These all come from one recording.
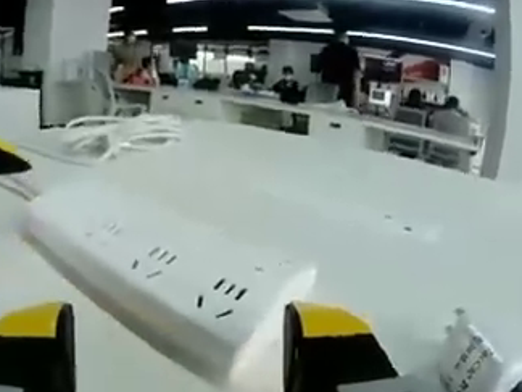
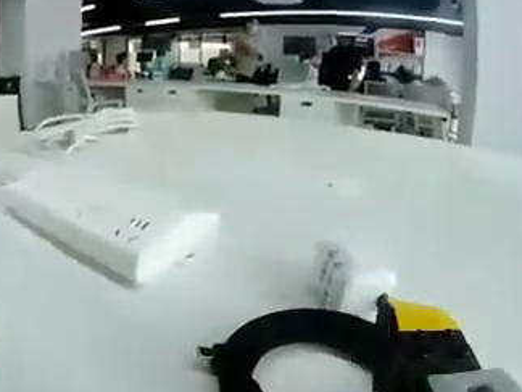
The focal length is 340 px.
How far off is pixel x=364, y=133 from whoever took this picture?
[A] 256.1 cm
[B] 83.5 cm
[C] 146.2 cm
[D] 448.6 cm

[B] 83.5 cm

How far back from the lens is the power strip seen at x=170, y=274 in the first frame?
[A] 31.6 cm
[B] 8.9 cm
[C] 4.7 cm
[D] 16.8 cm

[D] 16.8 cm

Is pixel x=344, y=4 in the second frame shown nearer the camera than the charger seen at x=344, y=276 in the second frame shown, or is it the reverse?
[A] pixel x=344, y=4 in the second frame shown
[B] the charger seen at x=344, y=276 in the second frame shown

[B] the charger seen at x=344, y=276 in the second frame shown

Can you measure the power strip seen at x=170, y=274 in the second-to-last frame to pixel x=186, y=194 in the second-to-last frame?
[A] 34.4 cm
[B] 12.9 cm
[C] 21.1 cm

[C] 21.1 cm

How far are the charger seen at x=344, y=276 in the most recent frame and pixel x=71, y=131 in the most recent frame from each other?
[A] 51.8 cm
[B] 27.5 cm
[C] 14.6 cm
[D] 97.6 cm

[A] 51.8 cm

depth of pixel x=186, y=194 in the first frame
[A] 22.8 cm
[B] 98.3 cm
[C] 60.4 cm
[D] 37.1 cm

[D] 37.1 cm

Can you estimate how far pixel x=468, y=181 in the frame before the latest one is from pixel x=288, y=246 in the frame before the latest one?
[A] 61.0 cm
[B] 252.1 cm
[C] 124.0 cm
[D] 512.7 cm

[A] 61.0 cm

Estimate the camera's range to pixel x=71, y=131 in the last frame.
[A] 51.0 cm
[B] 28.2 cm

[A] 51.0 cm

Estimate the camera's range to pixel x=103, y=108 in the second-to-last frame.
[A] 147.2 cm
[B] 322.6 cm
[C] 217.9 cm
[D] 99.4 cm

[B] 322.6 cm

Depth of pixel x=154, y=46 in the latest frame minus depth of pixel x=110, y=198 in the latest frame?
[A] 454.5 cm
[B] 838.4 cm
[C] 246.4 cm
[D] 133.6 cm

[A] 454.5 cm

